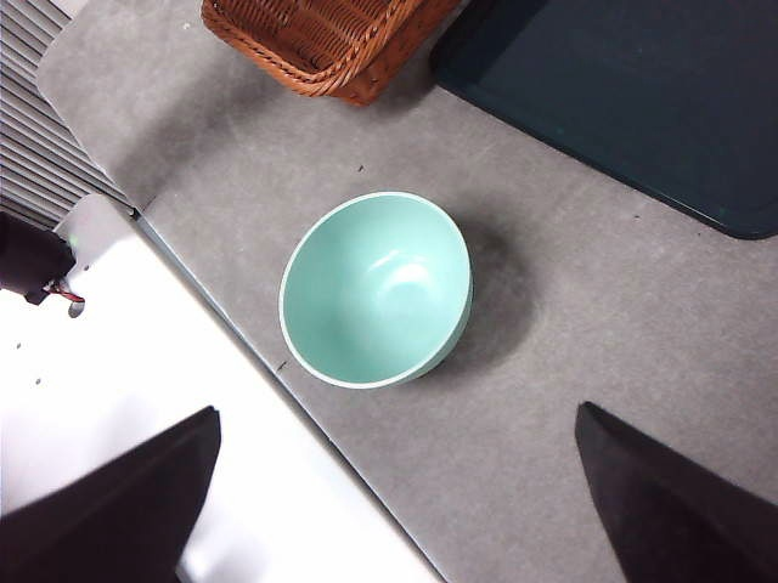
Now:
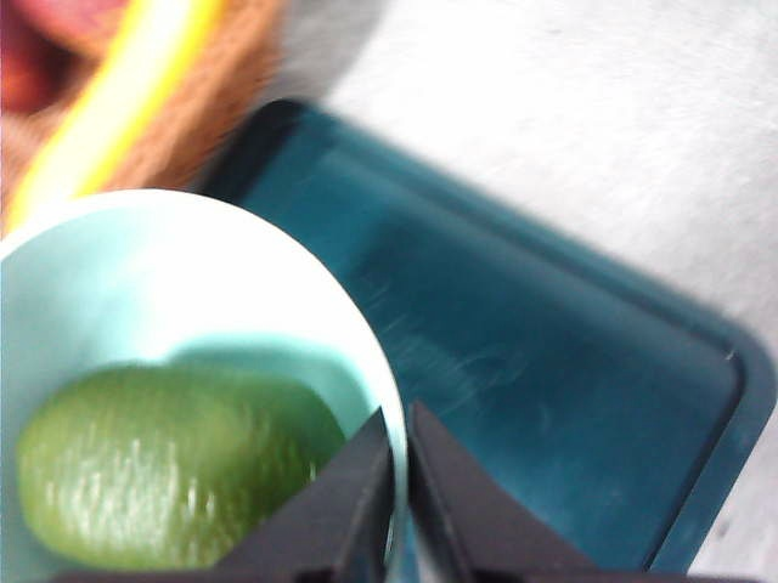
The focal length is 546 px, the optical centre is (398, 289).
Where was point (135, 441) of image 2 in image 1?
out of view
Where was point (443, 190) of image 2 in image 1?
out of view
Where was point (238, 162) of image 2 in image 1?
out of view
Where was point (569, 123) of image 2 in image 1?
out of view
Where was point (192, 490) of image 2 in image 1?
out of view
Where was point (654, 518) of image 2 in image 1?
out of view
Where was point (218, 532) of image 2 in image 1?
out of view
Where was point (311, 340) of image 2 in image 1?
out of view
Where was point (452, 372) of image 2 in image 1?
[671, 56]
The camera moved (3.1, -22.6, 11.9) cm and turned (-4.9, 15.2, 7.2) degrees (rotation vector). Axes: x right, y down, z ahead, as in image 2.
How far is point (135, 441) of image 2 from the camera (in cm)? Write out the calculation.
In image 1: out of view, so can't triangulate
Depth ≈ 12.1 cm
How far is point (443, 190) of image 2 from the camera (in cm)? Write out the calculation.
In image 1: out of view, so can't triangulate
Depth ≈ 25.9 cm
